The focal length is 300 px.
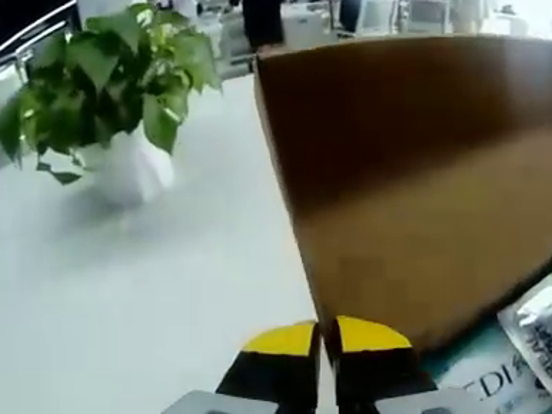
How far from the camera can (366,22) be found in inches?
84.26

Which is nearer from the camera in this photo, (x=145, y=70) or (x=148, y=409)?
(x=148, y=409)

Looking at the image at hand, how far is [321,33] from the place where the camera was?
258.7 cm

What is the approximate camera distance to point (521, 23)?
8.699 ft

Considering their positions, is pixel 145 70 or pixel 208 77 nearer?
pixel 145 70

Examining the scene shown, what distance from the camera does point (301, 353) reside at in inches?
3.36

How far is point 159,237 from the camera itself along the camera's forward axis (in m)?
0.389

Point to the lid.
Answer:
[431, 174]

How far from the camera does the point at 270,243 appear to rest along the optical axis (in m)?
0.347

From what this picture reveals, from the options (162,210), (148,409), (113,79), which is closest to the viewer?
(148,409)

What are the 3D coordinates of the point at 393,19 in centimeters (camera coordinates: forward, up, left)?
(225.9, 175.5, -104.0)

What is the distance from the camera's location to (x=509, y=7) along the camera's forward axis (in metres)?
2.760

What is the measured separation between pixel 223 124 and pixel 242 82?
316 mm

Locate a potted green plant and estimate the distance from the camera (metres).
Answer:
(109,110), 0.327 metres

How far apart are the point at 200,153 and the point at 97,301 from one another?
1.075 feet

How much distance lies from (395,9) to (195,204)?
2.785 m

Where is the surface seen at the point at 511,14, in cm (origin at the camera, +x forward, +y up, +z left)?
(267.9, 278.2, -327.5)

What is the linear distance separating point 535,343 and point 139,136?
489 mm

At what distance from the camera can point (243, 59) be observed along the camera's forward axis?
2723 millimetres

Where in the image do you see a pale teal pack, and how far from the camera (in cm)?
(495, 374), 14.2 cm
